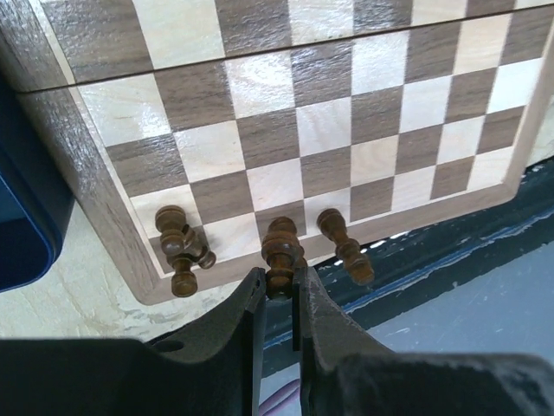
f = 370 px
[request] Does point (x=323, y=178) fall at a range of less than 40 cm from the camera?
[reply] Yes
[request] Is it point (x=286, y=251) or point (x=312, y=157) that's farther from the camera?
[reply] point (x=312, y=157)
[request] So which is further, point (x=392, y=293) or point (x=8, y=178)?
[reply] point (x=392, y=293)
